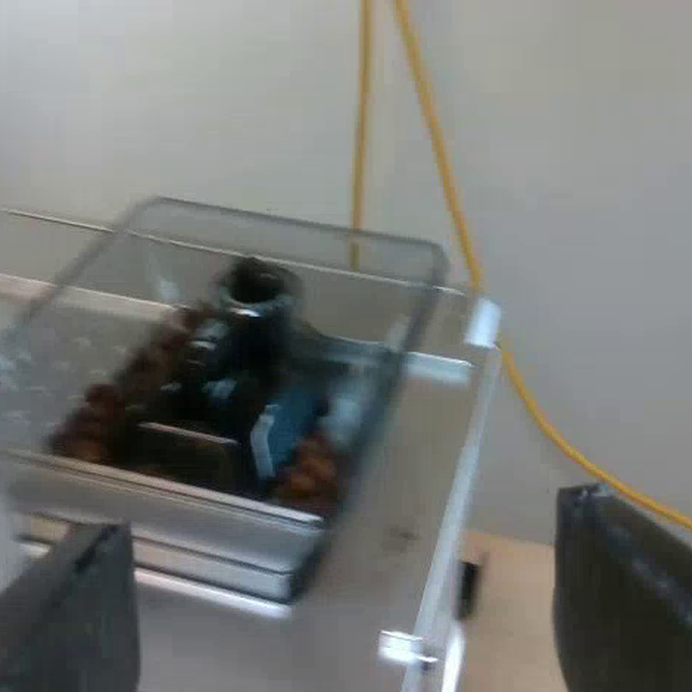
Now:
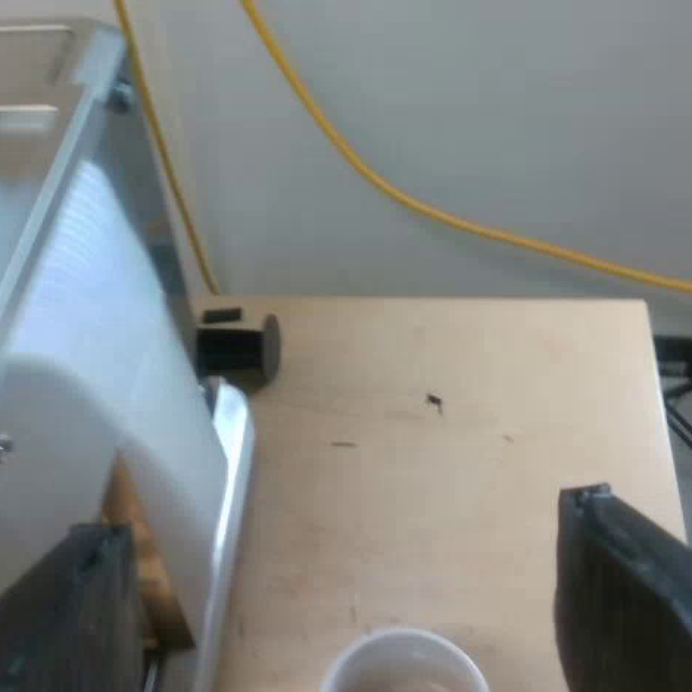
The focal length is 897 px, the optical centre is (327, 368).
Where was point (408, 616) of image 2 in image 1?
out of view
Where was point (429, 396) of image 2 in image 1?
hidden
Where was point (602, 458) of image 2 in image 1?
out of view
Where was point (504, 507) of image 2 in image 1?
out of view
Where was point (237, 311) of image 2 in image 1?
hidden
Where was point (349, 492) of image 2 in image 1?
out of view
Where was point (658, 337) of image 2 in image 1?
out of view
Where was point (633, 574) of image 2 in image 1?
on the gripper
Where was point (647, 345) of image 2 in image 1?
out of view
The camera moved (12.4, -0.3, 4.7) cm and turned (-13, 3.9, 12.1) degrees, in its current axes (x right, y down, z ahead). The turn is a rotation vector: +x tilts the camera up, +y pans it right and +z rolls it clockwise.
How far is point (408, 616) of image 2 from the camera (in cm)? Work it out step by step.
In image 1: out of view, so can't triangulate
Depth by eye ≈ 54.9 cm
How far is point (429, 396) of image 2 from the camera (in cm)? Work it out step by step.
In image 1: hidden, so can't triangulate
Depth by eye ≈ 65.4 cm
